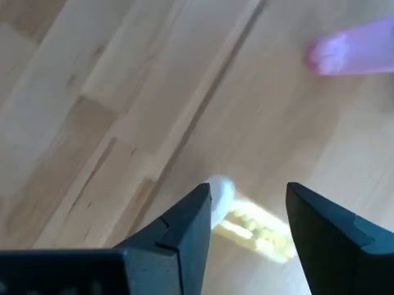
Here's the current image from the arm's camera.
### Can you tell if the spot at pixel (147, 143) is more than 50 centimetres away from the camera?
nope

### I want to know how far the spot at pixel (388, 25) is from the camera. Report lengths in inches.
3.6 inches from the camera.

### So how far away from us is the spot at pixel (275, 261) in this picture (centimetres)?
Estimated at 16.8 centimetres.

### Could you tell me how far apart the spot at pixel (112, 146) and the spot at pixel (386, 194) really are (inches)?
About 9.6 inches, straight-line.

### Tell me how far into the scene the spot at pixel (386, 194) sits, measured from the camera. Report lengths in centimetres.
The camera is 18.2 centimetres from the spot at pixel (386, 194).

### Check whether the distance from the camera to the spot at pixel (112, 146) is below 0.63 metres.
yep

